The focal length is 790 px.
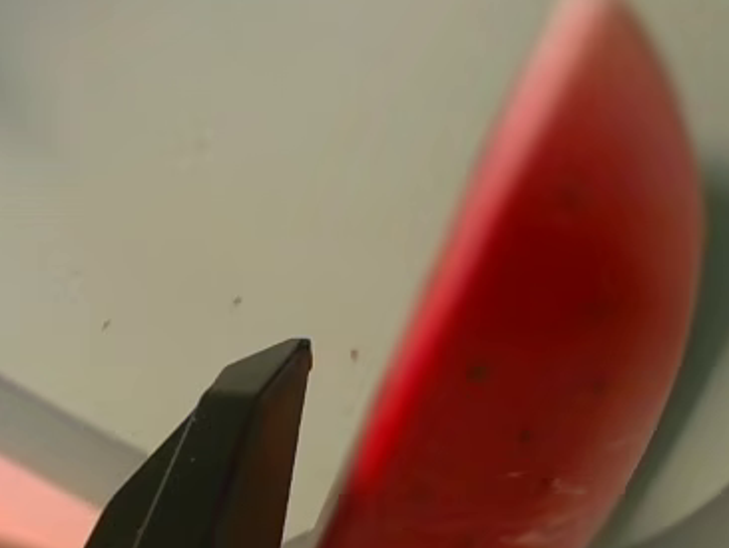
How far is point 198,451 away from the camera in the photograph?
92mm

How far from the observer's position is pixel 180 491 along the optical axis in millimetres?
87

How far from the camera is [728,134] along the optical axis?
0.13 meters

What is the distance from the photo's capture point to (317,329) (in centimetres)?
17.0

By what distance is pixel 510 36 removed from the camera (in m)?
0.14

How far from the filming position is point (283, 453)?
0.359 ft

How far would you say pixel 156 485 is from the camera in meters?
0.09

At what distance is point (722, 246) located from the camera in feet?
0.45

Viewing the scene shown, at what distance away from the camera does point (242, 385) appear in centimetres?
10.4
